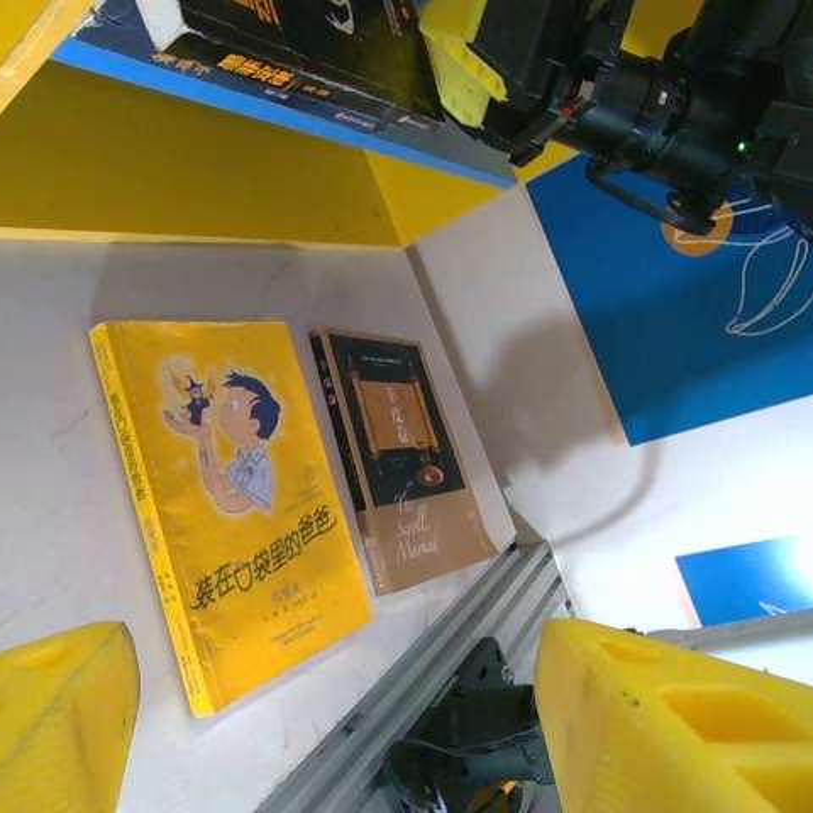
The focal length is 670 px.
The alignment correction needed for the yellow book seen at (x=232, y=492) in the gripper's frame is 5.7 centimetres left and 13.9 centimetres down.
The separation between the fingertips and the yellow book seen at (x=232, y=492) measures 29.6 centimetres.
